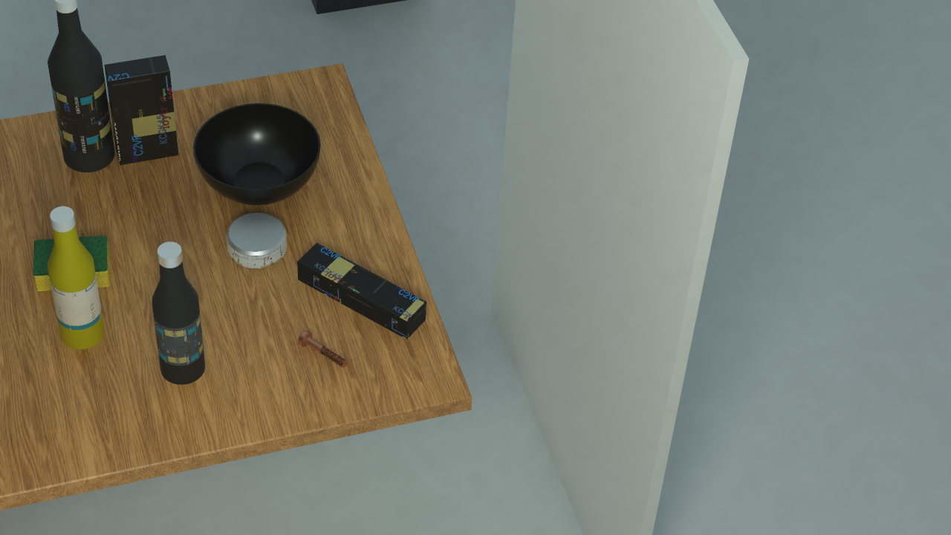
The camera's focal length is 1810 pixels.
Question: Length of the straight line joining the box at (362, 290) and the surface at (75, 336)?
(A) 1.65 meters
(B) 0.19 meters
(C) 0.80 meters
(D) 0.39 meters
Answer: D

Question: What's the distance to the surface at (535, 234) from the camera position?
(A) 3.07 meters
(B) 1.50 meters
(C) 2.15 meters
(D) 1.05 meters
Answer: A

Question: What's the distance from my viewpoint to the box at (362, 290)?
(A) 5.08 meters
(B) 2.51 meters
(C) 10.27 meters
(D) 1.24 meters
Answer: B

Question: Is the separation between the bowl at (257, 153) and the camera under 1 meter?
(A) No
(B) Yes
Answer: A

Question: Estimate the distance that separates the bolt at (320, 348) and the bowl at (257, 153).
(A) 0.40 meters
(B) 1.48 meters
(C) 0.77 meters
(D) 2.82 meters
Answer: A

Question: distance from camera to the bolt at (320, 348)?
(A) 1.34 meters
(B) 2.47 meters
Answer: B

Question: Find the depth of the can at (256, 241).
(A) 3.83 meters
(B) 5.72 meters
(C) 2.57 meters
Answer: C

